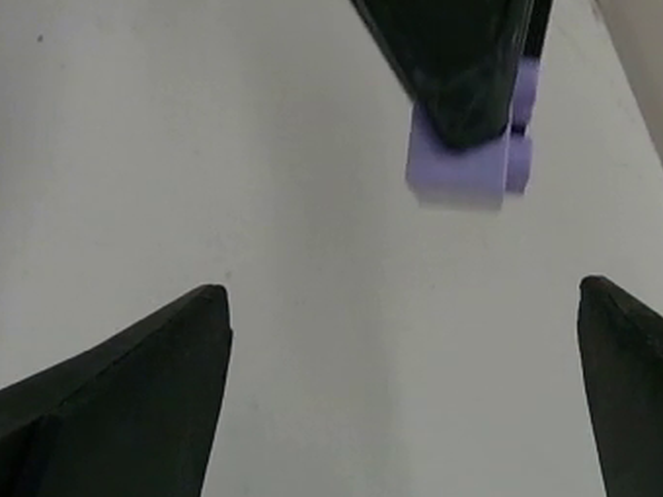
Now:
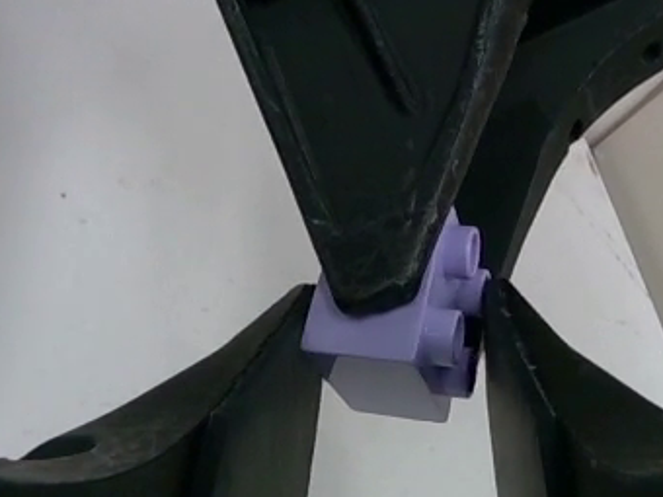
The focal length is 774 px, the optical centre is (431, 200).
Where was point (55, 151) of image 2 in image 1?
out of view
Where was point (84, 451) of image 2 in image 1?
on the gripper
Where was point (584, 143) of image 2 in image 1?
out of view
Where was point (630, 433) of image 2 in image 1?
on the gripper
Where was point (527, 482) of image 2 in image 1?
on the gripper
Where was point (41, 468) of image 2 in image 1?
on the gripper
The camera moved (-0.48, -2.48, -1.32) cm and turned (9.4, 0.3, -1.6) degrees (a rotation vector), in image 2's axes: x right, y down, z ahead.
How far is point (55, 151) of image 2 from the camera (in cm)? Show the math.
In image 1: out of view, so can't triangulate
Depth ≈ 50.4 cm
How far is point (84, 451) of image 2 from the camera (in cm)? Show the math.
In image 1: it moves with the camera, so can't triangulate
Depth ≈ 7.2 cm
